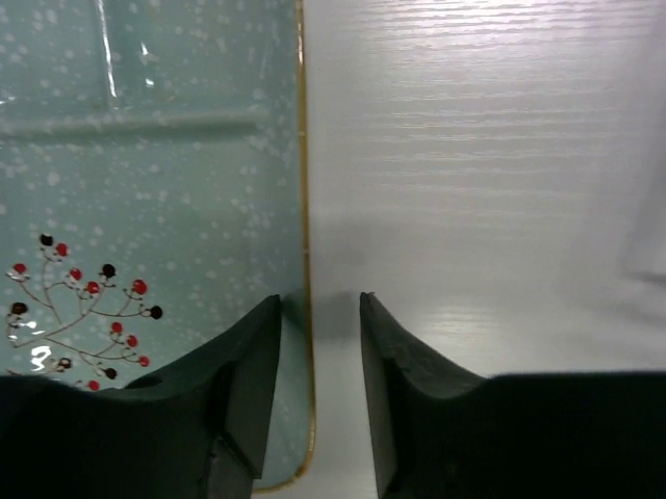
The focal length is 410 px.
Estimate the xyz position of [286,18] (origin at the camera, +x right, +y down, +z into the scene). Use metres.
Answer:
(-0.016, -0.077, 0.134)

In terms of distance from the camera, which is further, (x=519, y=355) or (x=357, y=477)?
(x=357, y=477)

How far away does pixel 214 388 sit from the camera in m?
0.073

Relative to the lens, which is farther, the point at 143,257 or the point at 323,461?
the point at 323,461

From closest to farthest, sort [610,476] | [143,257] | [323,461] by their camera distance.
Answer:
[610,476], [143,257], [323,461]

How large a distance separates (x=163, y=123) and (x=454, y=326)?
0.426 feet

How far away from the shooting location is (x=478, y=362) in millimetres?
159

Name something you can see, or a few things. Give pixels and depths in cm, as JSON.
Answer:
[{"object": "plate", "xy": [147, 156], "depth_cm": 14.7}]

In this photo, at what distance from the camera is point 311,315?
158 mm

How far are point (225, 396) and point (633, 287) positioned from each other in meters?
0.146

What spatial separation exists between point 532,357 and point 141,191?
0.159m

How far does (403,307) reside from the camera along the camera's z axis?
15.6cm

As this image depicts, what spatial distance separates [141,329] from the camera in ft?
0.523

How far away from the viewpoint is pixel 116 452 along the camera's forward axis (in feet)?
0.148

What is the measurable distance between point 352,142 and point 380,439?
0.096 m

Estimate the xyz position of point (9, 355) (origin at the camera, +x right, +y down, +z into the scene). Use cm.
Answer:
(-13.2, 4.2, 16.5)

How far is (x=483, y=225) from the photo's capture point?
0.146 m

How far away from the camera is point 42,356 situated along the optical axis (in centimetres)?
16.4
